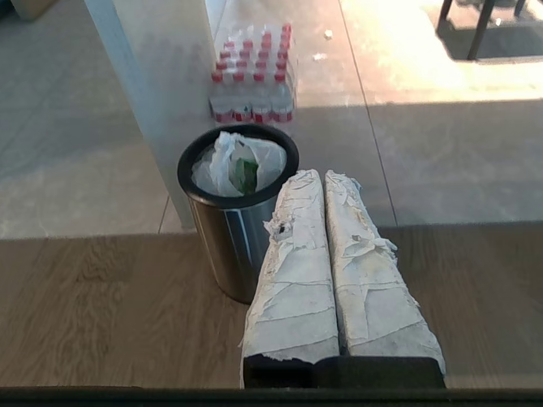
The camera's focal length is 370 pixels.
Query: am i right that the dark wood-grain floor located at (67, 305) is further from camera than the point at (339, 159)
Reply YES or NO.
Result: NO
